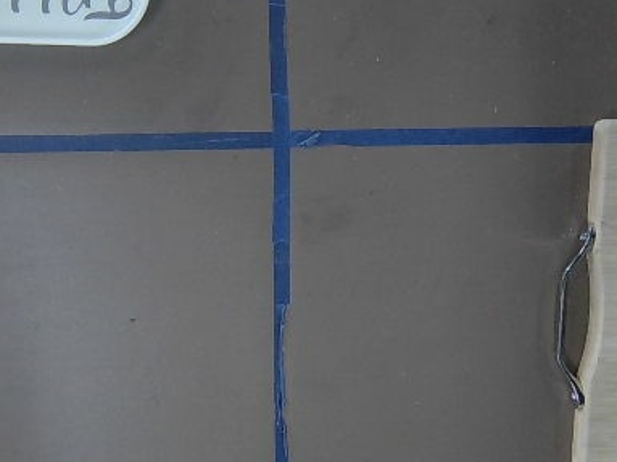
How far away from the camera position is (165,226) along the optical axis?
1.476ft

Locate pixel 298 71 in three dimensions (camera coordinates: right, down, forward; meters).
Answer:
(-0.006, -0.094, 0.442)

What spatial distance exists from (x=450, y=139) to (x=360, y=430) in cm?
19.3

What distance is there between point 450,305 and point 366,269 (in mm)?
58

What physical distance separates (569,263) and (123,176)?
279mm

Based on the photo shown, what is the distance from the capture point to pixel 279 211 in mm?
453

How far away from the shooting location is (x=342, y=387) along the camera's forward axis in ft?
1.549

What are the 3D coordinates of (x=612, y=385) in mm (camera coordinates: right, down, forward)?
(190, 97, 466)

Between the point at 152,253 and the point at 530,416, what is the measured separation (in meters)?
0.264

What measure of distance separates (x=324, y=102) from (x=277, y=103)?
0.028 meters

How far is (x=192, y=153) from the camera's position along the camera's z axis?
0.445 meters

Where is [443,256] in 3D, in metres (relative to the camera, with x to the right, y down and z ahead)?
(0.084, 0.016, 0.463)

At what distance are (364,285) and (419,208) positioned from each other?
5.8 centimetres

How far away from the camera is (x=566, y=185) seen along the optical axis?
461mm

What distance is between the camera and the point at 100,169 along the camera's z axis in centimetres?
44.3

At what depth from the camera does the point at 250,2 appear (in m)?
0.434

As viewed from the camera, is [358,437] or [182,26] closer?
[182,26]

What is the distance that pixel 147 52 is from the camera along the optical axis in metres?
0.435

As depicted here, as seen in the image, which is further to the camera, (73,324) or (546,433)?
(546,433)

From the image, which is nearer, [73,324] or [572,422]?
[73,324]

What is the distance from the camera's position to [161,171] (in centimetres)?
44.5
